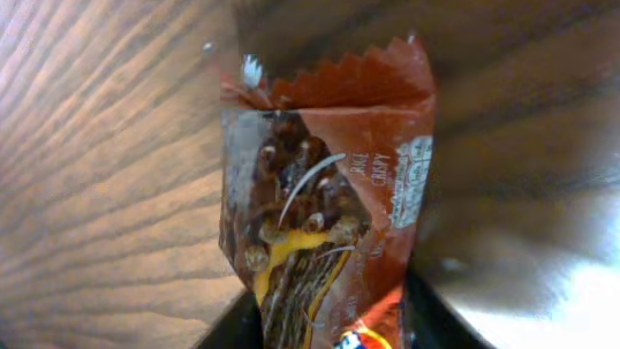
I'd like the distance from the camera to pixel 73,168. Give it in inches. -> 5.8
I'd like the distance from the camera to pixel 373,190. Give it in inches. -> 2.9
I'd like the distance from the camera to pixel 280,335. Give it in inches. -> 2.9
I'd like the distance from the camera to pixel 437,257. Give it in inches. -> 3.5
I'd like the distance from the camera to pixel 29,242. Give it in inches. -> 7.9
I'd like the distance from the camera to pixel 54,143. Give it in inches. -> 5.7
